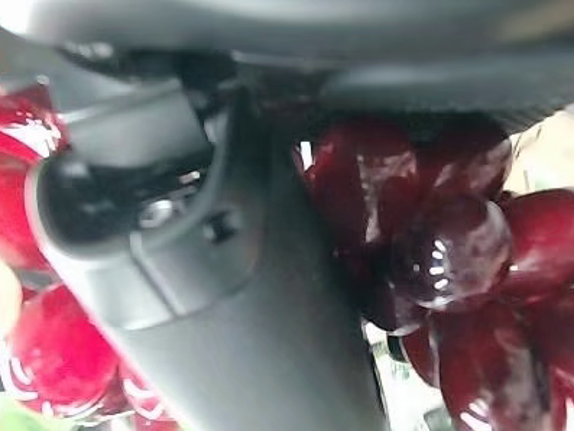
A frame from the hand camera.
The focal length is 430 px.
> Guess how far the surface at (297, 84) is from the lens. (in centimetres) Digits only.
6.0
> What is the depth value of the surface at (236, 418) in centimetres? Digits only.
6.6
> How far off is the surface at (259, 275) from whoever took this picture in centimetres? Digits only.
5.6
